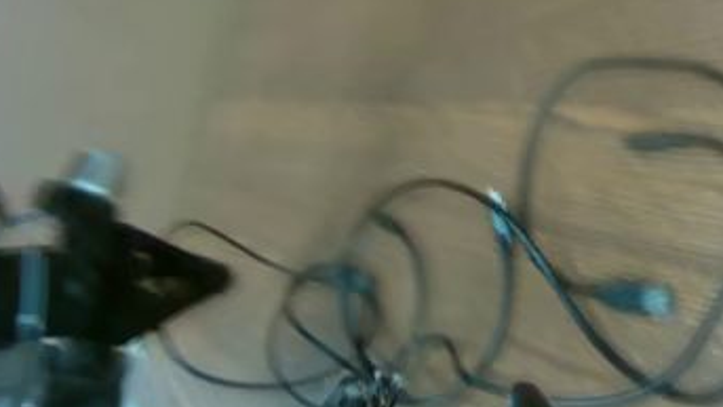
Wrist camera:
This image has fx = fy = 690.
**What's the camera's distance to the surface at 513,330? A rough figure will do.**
About 0.42 m

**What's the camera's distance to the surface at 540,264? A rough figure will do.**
About 0.41 m

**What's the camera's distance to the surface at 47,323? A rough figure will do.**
About 0.42 m

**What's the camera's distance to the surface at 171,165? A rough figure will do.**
About 1.03 m

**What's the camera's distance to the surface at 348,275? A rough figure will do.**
About 0.61 m

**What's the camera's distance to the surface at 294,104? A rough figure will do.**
About 0.81 m

